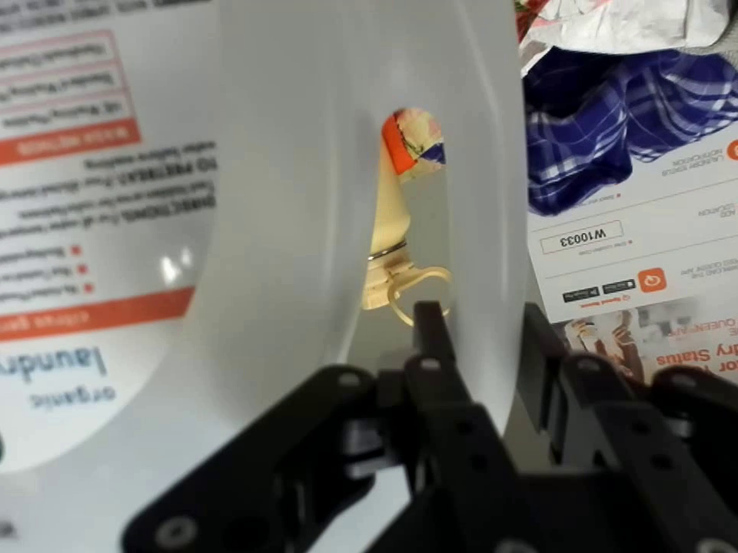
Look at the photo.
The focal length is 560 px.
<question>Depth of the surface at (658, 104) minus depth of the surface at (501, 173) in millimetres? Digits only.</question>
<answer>310</answer>
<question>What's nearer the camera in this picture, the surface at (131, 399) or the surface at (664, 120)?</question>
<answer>surface at (131, 399)</answer>
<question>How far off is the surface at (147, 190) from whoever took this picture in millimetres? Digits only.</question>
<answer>145</answer>
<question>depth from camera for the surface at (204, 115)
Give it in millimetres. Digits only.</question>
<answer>141</answer>
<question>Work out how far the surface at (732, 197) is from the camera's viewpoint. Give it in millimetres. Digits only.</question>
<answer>927</answer>
